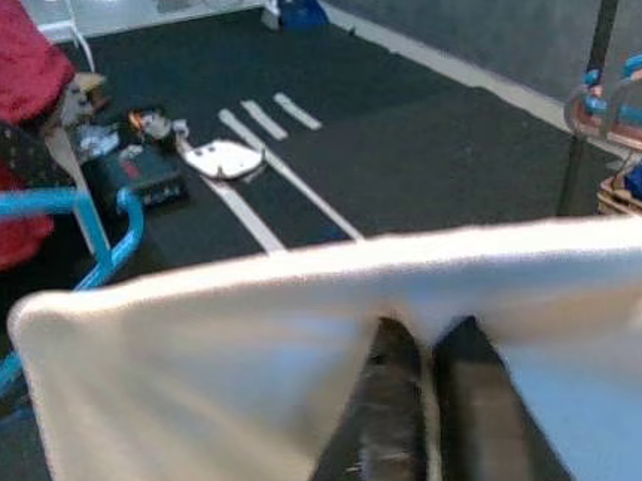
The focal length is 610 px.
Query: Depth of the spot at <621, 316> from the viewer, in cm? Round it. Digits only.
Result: 9
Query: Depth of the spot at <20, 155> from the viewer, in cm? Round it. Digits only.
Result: 108
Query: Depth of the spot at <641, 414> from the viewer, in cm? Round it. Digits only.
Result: 9
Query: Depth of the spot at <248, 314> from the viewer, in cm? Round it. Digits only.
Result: 10
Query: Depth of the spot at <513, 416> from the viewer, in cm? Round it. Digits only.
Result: 7
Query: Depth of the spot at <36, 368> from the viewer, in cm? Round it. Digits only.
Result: 12
